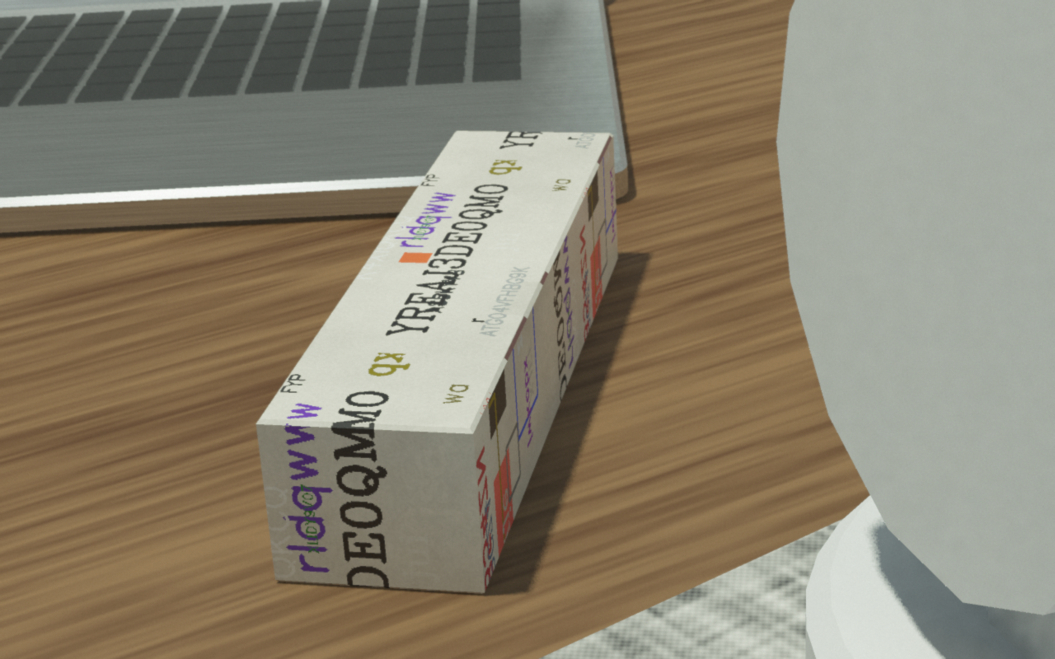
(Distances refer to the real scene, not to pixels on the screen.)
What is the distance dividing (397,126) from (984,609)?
1.134 feet

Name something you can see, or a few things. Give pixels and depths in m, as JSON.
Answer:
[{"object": "box", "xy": [443, 368], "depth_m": 0.408}]

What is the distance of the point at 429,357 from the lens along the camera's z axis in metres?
0.414

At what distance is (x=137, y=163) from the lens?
610mm

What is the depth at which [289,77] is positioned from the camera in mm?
679

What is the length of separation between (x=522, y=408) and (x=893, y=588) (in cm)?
12.0

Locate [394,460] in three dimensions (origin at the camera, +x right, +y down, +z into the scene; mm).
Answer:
(-26, 26, 389)

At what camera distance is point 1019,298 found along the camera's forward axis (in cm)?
25.7

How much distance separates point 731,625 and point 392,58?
35.5 centimetres

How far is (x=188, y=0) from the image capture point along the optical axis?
782 mm

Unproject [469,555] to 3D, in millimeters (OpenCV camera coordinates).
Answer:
(-11, 45, 395)

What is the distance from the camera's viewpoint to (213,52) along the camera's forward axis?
711 millimetres

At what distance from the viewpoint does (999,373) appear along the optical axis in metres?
0.265

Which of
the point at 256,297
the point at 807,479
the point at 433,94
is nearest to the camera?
the point at 807,479

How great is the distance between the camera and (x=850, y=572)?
1.094 ft

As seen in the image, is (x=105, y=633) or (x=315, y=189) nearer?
(x=105, y=633)

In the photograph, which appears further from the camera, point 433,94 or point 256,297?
point 433,94

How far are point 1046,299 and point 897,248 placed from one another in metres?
0.040
